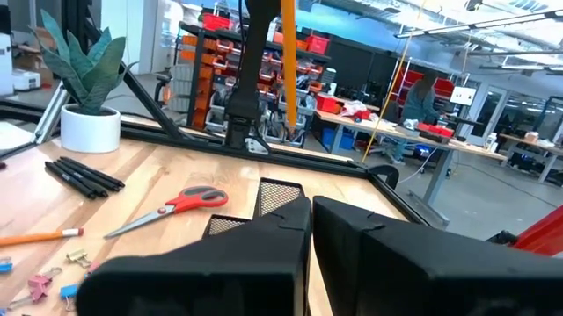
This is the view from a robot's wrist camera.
Which one is closer to the lens, the surface at [105, 39] or the surface at [342, 283], in this image?
surface at [342, 283]
What distance separates the surface at [21, 221] from the camera in cm?
32.3
What is the distance between the camera and the surface at [430, 200] in cm?
290.6
Taking 200 cm as the threshold, is the surface at [515, 39] beyond it from the camera?
yes
From where the camera stands, is the surface at [354, 121] or the surface at [206, 183] closer?
surface at [206, 183]
Can you estimate how far the surface at [206, 183] is from the surface at [21, 221] in cm?
25.4
